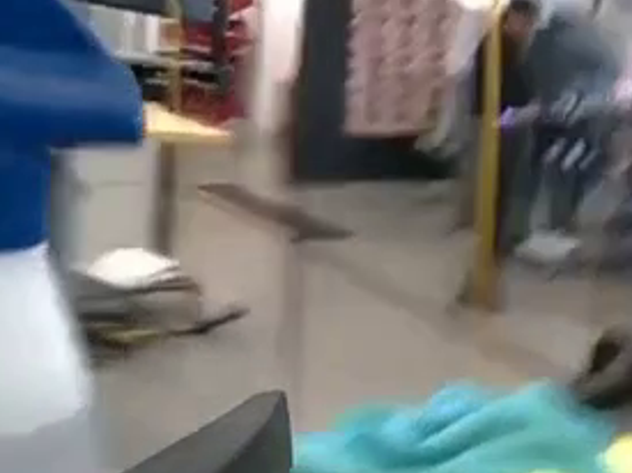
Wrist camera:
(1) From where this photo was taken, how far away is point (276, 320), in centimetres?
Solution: 317.3 centimetres
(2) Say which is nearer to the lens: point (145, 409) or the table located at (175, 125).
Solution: The table located at (175, 125)
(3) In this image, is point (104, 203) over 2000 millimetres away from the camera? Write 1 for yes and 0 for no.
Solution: 1
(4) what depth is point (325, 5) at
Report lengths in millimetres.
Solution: 5414 millimetres
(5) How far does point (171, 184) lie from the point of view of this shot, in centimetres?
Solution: 306.5 centimetres
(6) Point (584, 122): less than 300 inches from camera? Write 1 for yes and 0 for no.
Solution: 1
